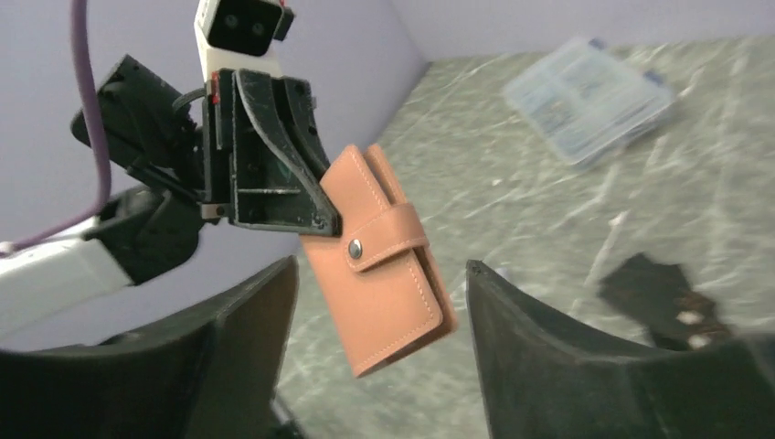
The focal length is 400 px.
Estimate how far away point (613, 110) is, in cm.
48.5
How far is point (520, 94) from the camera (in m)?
0.604
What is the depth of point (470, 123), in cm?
68.5
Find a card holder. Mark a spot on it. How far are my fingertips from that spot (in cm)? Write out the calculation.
Where the fingertips would meet: pixel (379, 267), depth ≈ 14.9 cm
Card holder: pixel (375, 269), depth ≈ 19.9 cm
Forward = object depth - fingertip depth = 19.9 - 14.9 = 5.0 cm
Right of the fingertips ≈ -0.4 cm
Down from the fingertips ≈ 0.7 cm
Total distance = sqrt(forward^2 + right^2 + down^2) = sqrt(5.0^2 + (-0.4)^2 + 0.7^2) = 5.1 cm
